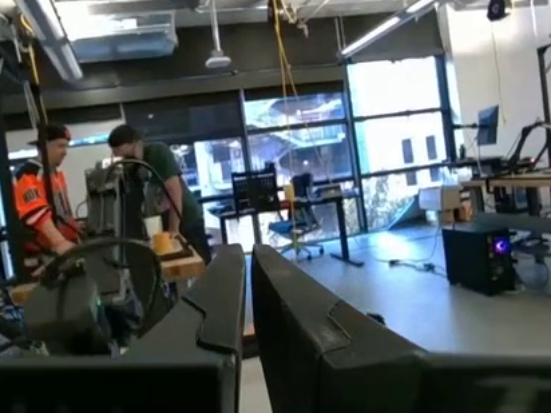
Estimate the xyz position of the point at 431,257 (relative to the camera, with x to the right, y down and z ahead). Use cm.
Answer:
(143.9, 47.3, 436.5)

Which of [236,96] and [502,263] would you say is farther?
[236,96]

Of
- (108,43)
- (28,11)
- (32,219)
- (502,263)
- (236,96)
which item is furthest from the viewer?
(236,96)

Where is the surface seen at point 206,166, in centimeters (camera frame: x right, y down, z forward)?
(-79.2, -45.7, 492.4)

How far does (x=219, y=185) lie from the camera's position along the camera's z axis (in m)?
4.962

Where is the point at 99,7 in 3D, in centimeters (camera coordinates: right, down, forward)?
(-146.9, -167.4, 344.8)

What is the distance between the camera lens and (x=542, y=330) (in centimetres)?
266.0

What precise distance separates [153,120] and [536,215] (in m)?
3.642

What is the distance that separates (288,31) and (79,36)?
2.377 m

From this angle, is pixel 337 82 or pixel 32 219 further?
pixel 337 82

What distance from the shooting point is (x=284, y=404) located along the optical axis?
7.8 centimetres

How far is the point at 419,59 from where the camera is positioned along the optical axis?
5.427 m

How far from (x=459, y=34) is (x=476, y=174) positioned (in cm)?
213.1

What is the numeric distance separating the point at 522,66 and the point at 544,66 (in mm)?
1138

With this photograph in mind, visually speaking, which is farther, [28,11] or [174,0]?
[174,0]

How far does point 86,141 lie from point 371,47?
3.458m

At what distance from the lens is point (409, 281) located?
12.504 ft

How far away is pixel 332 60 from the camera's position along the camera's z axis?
17.108 feet

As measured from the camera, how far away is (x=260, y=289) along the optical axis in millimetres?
92

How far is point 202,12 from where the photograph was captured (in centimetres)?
452.6

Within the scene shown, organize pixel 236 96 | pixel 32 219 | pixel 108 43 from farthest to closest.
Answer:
pixel 236 96 → pixel 108 43 → pixel 32 219

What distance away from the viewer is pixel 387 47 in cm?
531.8

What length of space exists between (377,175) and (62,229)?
12.874ft
